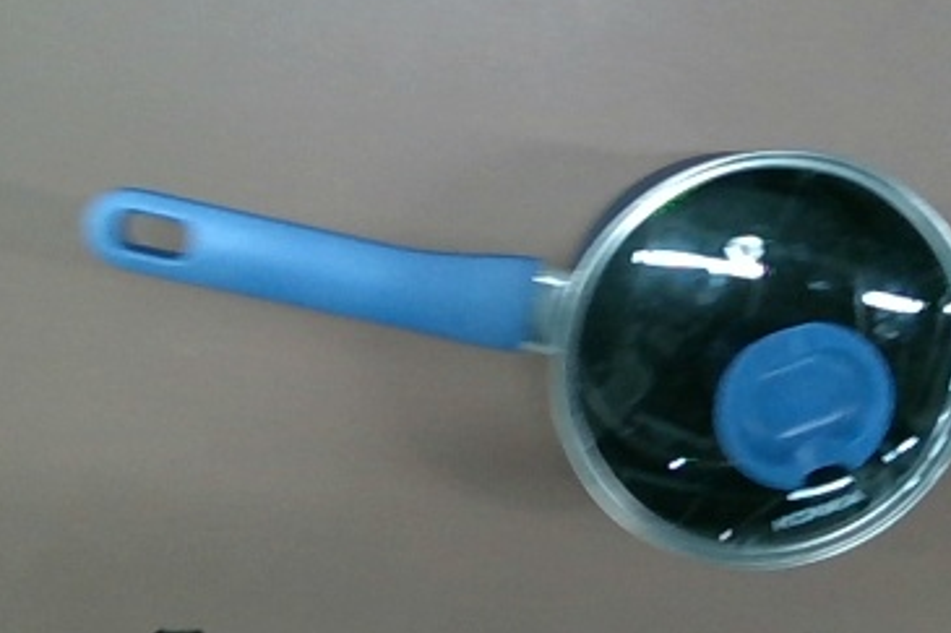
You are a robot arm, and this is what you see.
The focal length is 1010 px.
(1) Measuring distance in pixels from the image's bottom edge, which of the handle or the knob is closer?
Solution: The knob
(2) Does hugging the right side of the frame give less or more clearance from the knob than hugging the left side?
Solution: Less
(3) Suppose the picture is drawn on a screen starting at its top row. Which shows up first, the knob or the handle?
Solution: The handle
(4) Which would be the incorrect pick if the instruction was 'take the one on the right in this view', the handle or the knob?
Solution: The handle
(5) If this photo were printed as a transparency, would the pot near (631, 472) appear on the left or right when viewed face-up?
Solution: Right
